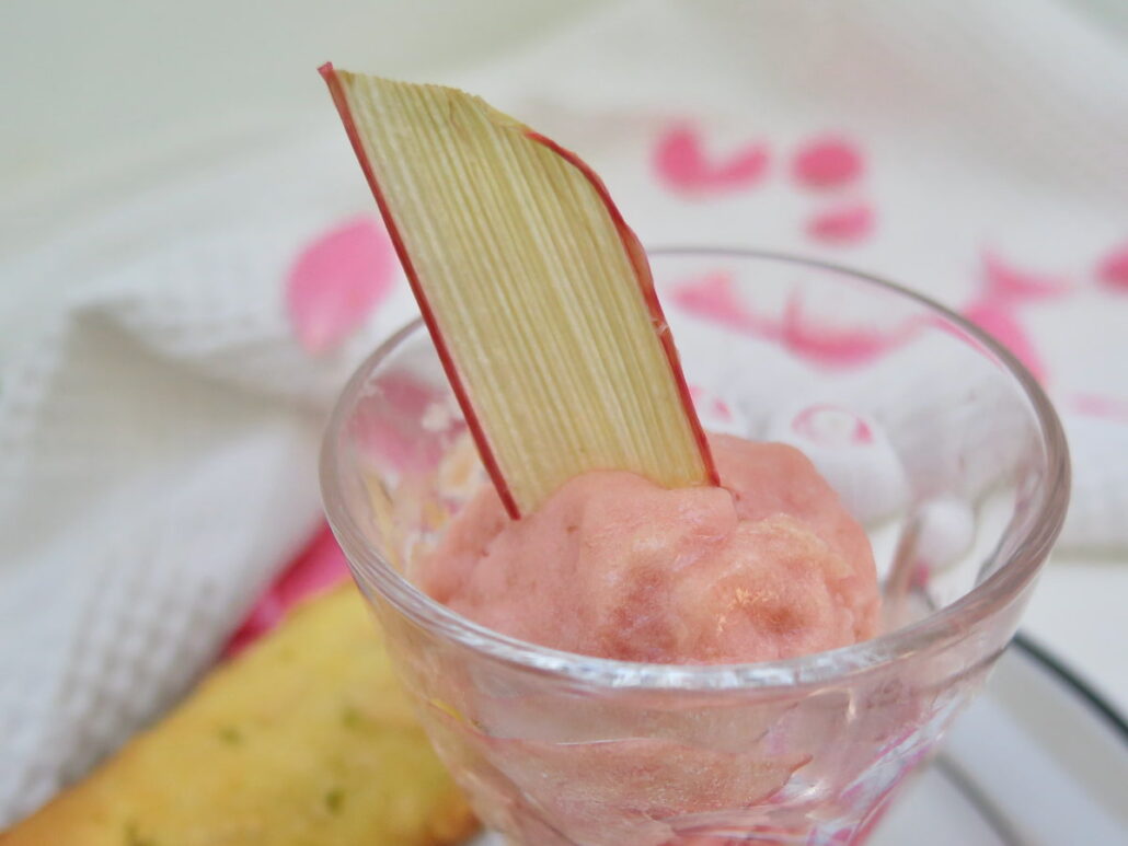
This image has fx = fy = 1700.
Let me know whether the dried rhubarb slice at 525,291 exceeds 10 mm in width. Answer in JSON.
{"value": true}
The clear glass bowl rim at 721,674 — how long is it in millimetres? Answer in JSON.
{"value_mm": 69}
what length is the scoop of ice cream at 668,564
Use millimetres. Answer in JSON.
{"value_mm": 47}
